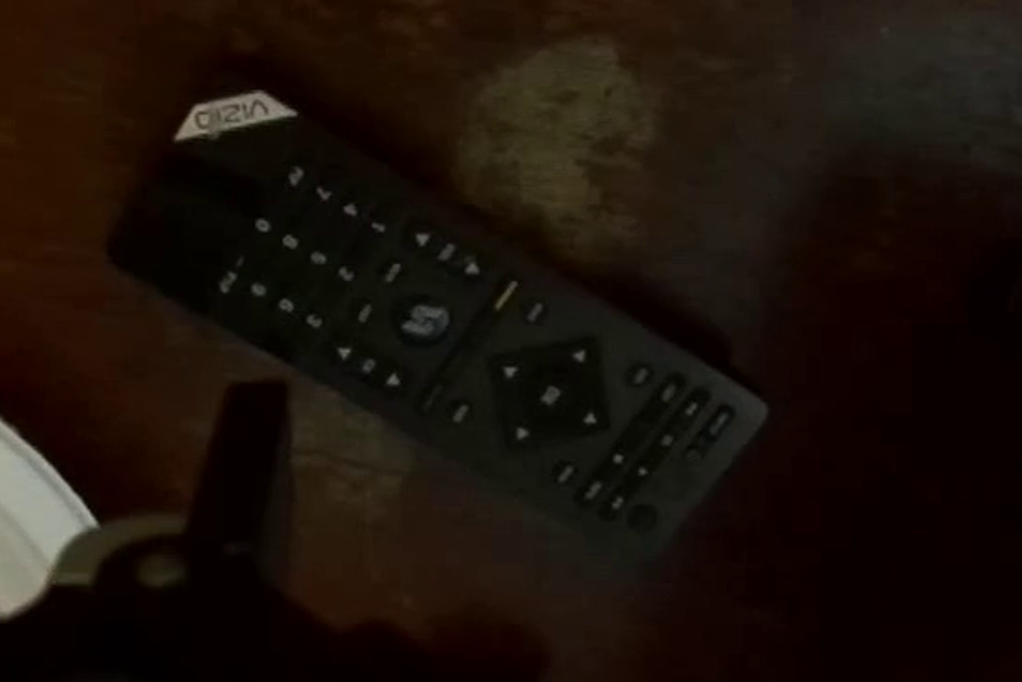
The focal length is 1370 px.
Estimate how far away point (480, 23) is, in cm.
33.0
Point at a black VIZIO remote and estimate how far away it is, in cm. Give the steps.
Pixel: (281, 233)
Edge pixels: (165, 162), (704, 494)
Size in pixels = √((704 − 165)² + (494 − 162)²) = 633 px
True size ≈ 16.0 cm
Distance = focal length × true size ÷ size in pixels = 1370 × 16.0 ÷ 633 = 34.6 cm
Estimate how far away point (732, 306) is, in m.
0.359
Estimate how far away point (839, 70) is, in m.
0.338
